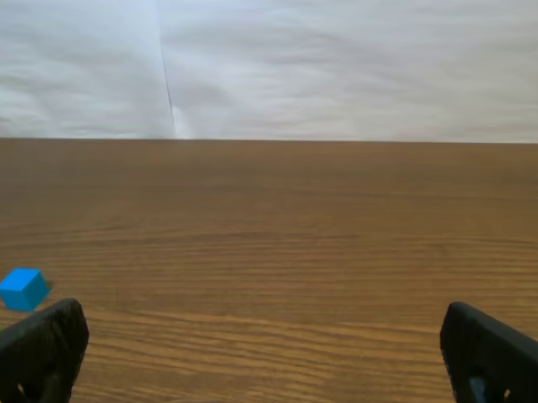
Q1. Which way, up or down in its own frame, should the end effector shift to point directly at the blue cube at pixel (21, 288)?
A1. down

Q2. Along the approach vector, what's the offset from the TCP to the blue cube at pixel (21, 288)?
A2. approximately 17.0cm

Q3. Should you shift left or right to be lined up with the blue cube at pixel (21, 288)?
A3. left

